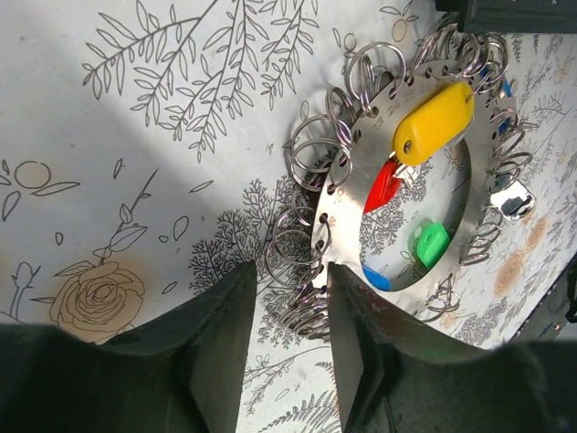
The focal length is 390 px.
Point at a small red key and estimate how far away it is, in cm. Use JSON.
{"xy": [385, 186], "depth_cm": 17.8}
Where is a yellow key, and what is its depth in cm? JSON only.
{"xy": [442, 116], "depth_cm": 16.9}
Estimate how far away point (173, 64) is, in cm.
11.0
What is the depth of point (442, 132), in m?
0.17
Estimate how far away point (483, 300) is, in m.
0.31
